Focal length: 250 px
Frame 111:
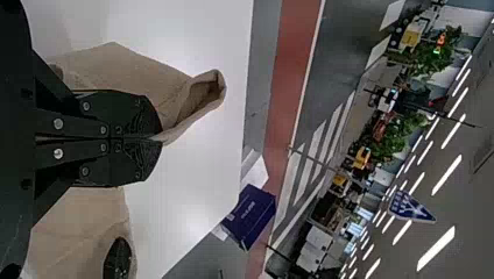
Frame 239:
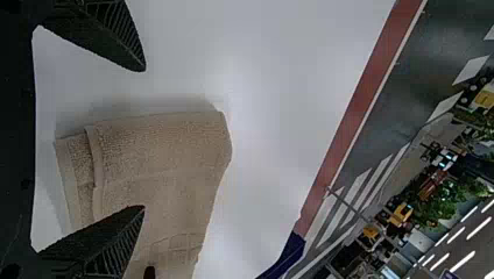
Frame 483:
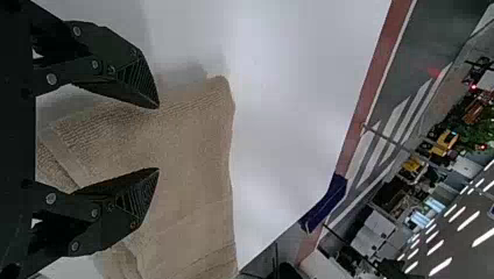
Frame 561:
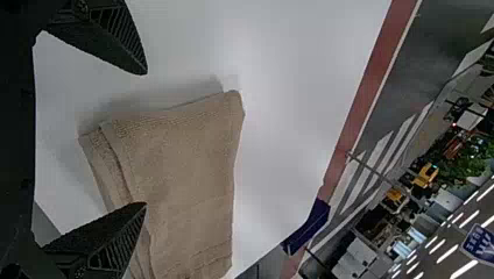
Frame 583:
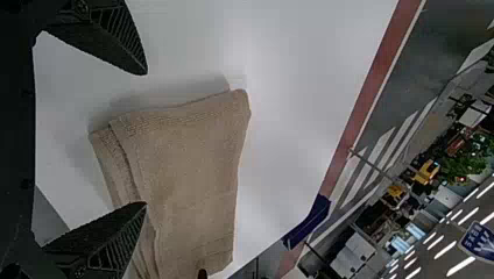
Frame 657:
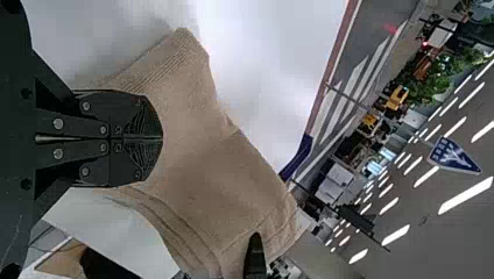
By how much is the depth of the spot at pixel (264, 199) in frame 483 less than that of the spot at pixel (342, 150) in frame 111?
7.12 m
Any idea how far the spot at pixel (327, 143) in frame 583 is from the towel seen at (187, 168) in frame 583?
about 0.43 m
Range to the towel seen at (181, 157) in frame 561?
about 0.33 m
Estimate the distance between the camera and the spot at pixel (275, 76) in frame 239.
about 0.34 m
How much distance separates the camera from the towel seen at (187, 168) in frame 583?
about 0.33 m
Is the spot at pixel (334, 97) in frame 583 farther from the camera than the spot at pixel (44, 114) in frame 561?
yes
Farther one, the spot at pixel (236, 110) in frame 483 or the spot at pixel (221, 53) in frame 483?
the spot at pixel (236, 110) in frame 483
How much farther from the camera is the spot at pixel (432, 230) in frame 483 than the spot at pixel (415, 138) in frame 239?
2.12 m
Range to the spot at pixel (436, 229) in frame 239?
about 8.36 m
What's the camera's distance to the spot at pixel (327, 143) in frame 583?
about 0.65 m
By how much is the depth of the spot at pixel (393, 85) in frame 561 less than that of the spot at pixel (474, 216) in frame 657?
0.66 m
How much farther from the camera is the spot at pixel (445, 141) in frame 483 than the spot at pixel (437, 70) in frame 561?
3.28 m
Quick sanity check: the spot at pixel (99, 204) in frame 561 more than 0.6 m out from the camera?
no
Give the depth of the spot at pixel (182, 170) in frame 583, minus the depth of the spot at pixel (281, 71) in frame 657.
-0.12 m
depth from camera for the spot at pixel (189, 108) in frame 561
about 0.30 m
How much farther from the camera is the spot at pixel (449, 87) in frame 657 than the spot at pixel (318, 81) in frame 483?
7.94 m
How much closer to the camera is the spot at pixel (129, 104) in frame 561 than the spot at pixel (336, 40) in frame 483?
0.12 m
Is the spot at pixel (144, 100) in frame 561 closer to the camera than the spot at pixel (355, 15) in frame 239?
yes
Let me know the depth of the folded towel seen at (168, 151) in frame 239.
about 0.27 m
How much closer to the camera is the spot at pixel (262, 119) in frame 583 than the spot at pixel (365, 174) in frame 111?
8.97 m
